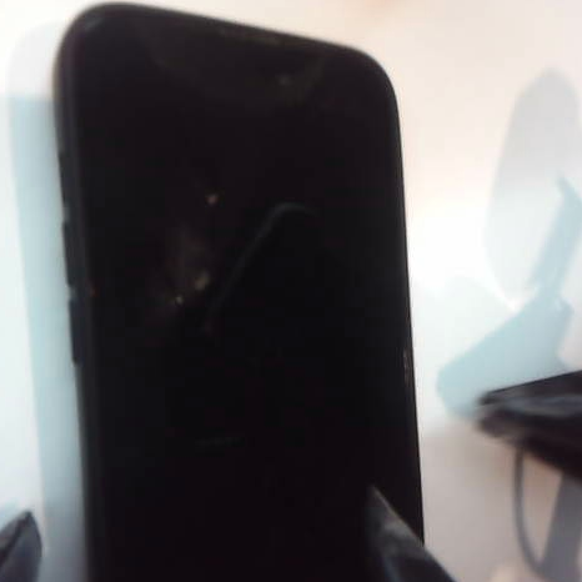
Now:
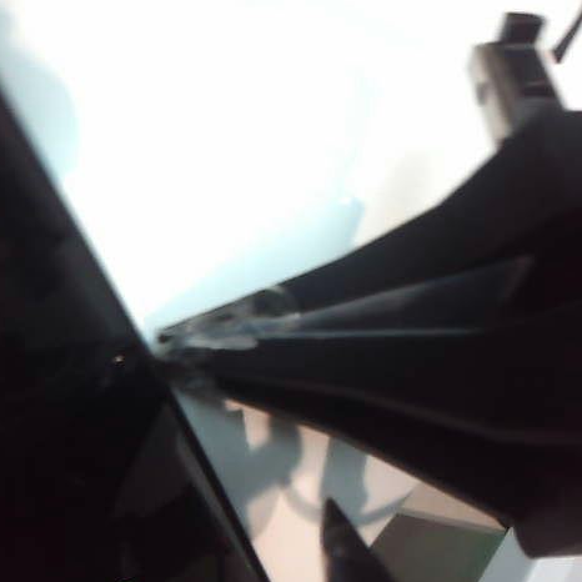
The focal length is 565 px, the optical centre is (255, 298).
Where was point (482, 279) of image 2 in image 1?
out of view
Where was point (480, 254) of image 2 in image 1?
out of view
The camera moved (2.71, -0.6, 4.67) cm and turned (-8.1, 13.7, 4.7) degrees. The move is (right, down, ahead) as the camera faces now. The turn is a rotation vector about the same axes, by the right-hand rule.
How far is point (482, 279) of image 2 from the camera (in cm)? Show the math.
In image 1: out of view, so can't triangulate
Depth by eye ~ 9.7 cm
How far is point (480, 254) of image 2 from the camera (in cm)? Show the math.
In image 1: out of view, so can't triangulate
Depth by eye ~ 9.5 cm
